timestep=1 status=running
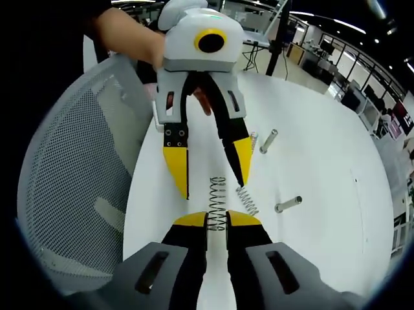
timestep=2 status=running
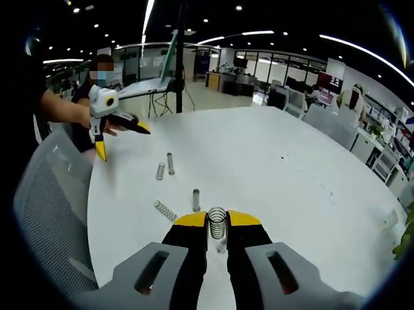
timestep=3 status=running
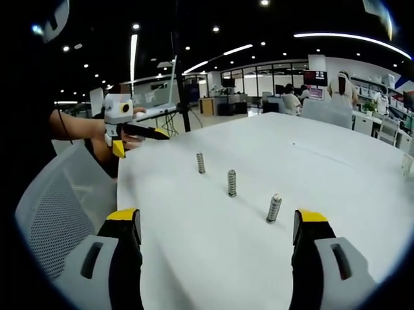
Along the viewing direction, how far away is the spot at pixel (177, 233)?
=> Its depth is about 192mm.
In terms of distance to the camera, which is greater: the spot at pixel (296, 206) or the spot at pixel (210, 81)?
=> My answer is the spot at pixel (210, 81).
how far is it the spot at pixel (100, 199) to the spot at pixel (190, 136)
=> 506mm
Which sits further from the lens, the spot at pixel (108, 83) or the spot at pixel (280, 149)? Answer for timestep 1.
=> The spot at pixel (280, 149) is further.
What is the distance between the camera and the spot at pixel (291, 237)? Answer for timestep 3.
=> 154mm.
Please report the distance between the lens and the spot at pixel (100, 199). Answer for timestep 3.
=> Somewhere near 222mm.
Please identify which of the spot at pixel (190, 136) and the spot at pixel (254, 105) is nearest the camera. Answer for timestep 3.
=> I'd say the spot at pixel (190, 136).
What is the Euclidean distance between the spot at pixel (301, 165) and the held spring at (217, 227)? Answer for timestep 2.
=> About 420mm apart.
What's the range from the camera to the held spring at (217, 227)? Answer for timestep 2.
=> I'd estimate 117mm.
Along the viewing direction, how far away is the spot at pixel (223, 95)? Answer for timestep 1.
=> Somewhere near 134mm.
